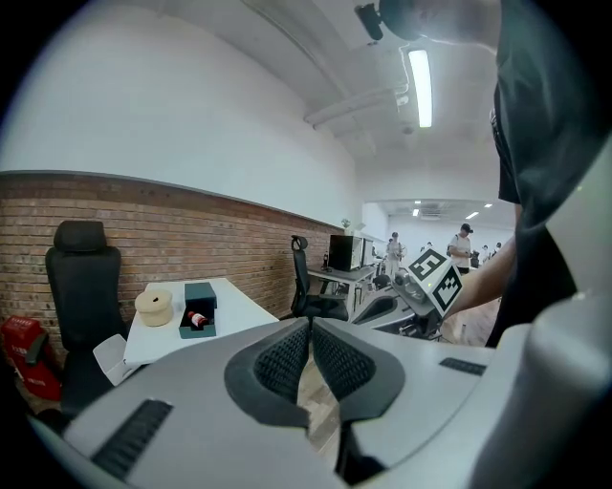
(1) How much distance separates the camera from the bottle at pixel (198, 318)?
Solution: 17.5 in.
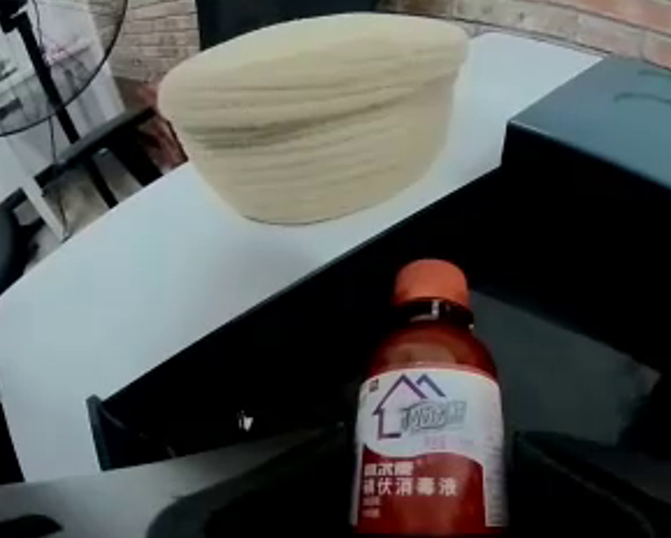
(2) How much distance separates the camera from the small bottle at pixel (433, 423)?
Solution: 3.5 in.
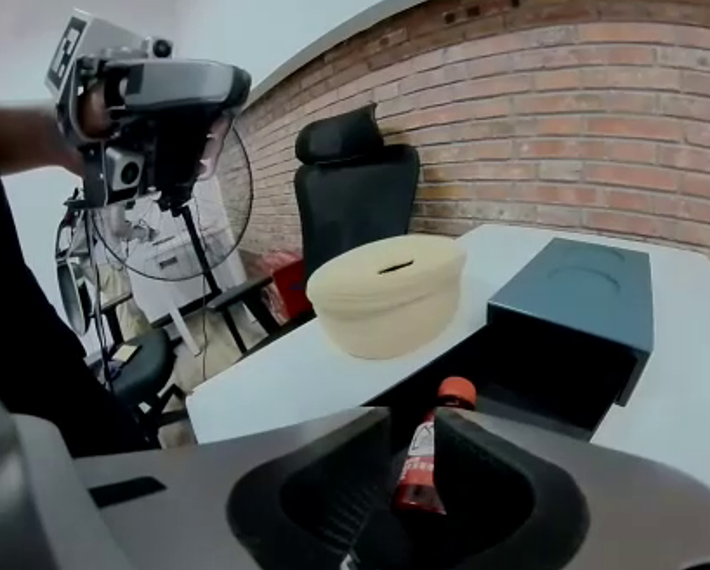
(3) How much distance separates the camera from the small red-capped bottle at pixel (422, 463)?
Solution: 5.5 in.
